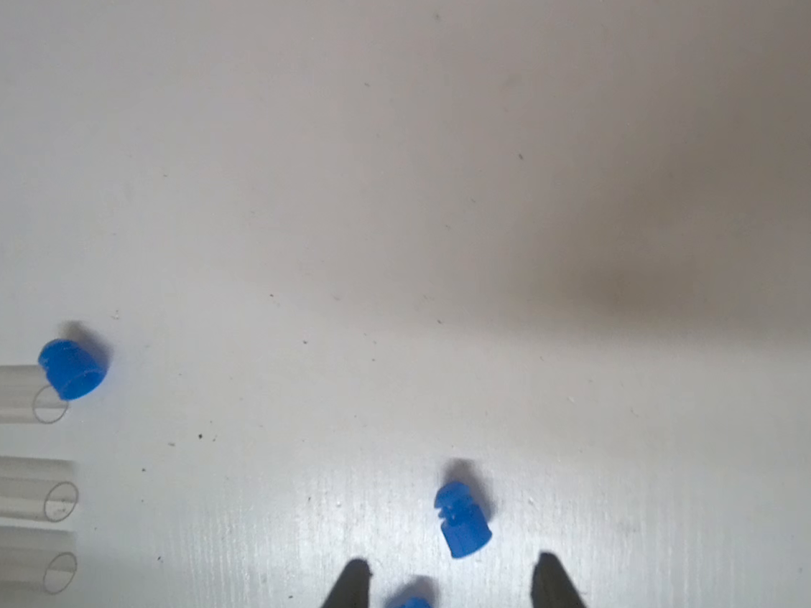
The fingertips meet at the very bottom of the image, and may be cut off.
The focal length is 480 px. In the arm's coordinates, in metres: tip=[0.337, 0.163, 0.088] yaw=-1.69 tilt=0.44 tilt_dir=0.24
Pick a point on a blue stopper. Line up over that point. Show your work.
Blue stopper: at (464, 520)
Going straight down, the gripper lands at: (480, 451)
Offset right in the picture ≈ -0.004 m
Offset up in the picture ≈ -0.020 m
Picture right, in the arm's axes = (cos(yaw), sin(yaw)) = (cos(-1.69), sin(-1.69)) = (-0.119, -0.993)
Picture up, in the arm's axes = (-sin(yaw), cos(yaw)) = (0.993, -0.119)
Move = offset right × picture right + offset up × picture up = -0.004 × (-0.119, -0.993) + (-0.020) × (0.993, -0.119) = (-0.019, 0.006) m
Target = tip + move = (0.337, 0.163) + (-0.019, 0.006) = (0.318, 0.169) m
Length of the move = √((-0.019)² + 0.006²) = 0.01992 m
Lined up before the move (within 0.02 m)? 0.01992 < 0.02, so yes
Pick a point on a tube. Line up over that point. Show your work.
Tube: at (9, 487)
Going straight down, the gripper lands at: (480, 451)
Offset right in the picture ≈ -0.205 m
Offset up in the picture ≈ -0.028 m
Picture right, in the arm's axes = (cos(yaw), sin(yaw)) = (cos(-1.69), sin(-1.69)) = (-0.119, -0.993)
Picture up, in the arm's axes = (-sin(yaw), cos(yaw)) = (0.993, -0.119)
Move = offset right × picture right + offset up × picture up = -0.205 × (-0.119, -0.993) + (-0.028) × (0.993, -0.119) = (-0.003, 0.207) m
Target = tip + move = (0.337, 0.163) + (-0.003, 0.207) = (0.334, 0.370) m
Length of the move = √((-0.003)² + 0.207²) = 0.207 m
Lined up before the move (within 0.02 m)? 0.207 ≥ 0.02, so no
